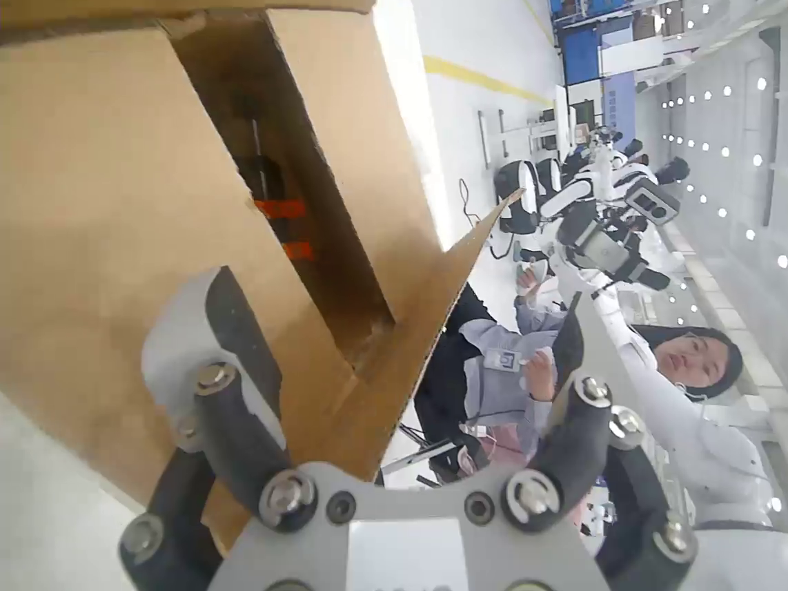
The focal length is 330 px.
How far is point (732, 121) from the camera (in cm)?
575.0
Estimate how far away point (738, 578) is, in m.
0.295
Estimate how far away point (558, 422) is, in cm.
7.7
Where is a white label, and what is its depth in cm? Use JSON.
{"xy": [406, 570], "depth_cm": 5.2}
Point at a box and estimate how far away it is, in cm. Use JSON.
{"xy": [139, 36], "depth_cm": 12.3}
